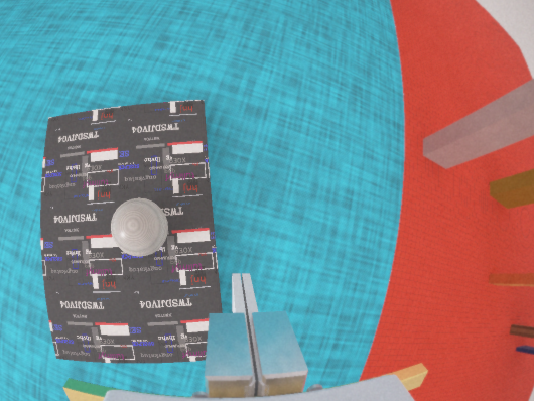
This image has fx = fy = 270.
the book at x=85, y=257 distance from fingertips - 13.6 centimeters
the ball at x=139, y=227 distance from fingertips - 7.6 centimeters
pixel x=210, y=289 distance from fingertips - 6.3 centimeters
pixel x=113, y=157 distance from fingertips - 15.4 centimeters
